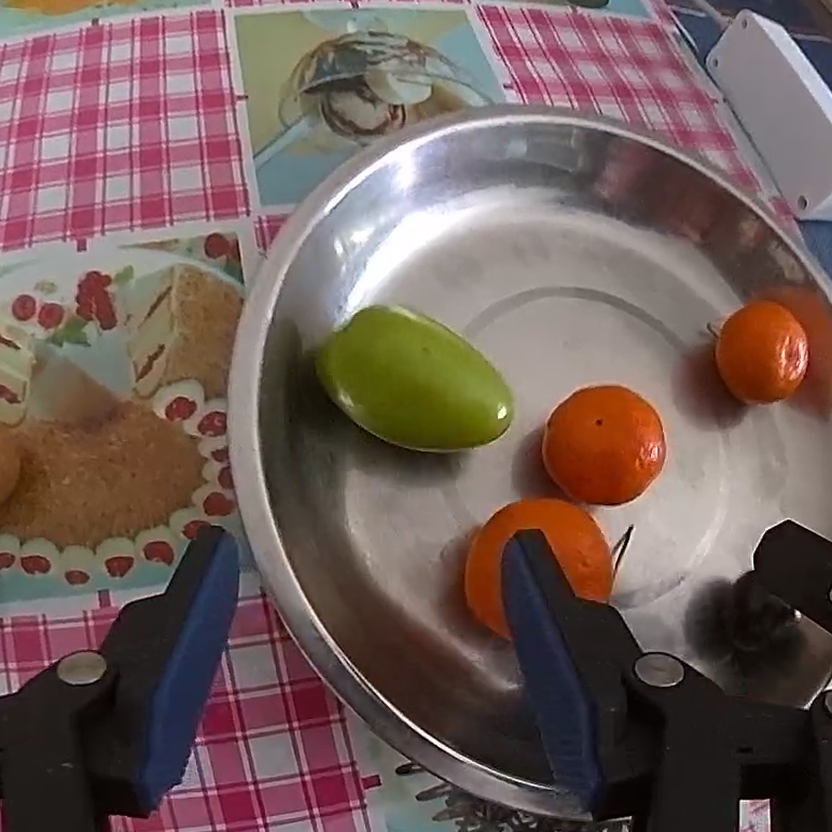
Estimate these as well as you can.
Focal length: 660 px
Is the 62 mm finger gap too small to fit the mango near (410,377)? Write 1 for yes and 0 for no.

0

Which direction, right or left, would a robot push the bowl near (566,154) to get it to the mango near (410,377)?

left

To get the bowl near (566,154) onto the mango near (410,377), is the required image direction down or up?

down

